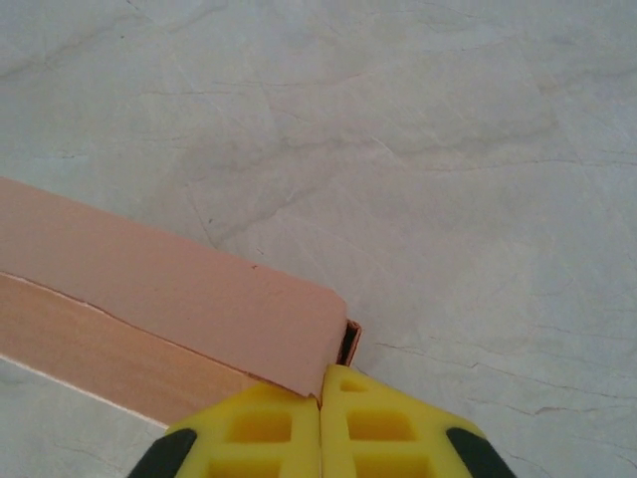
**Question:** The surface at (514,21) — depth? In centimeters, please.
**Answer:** 23.1

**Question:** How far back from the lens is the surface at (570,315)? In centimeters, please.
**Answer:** 19.3

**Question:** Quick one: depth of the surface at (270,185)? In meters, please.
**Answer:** 0.223

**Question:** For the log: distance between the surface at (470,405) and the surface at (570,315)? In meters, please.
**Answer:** 0.068

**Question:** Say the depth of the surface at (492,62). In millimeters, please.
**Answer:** 226

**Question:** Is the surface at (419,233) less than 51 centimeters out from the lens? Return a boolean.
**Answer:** True

